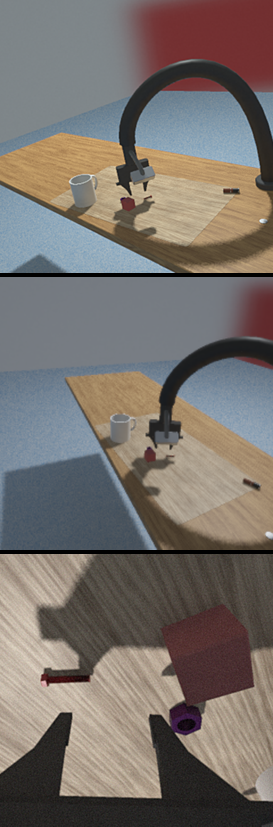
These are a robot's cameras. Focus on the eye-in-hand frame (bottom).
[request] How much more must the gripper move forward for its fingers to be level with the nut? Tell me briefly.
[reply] Roughly 0.019 m.
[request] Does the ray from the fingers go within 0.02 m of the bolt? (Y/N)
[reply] N
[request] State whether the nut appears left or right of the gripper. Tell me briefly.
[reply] Right, I think.
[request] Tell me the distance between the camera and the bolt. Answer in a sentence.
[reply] I'd estimate 0.149 m.
